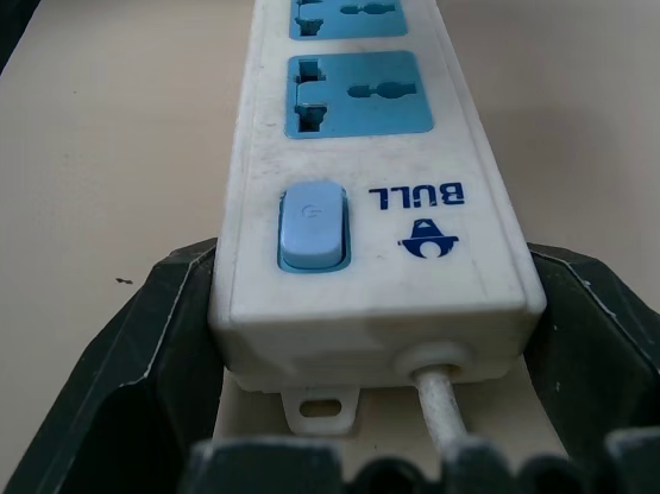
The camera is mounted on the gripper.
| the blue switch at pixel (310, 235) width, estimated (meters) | 0.010 |
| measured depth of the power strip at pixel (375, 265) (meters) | 0.076 |
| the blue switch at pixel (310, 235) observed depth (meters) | 0.077 |
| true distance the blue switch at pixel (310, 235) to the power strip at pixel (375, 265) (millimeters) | 11 |
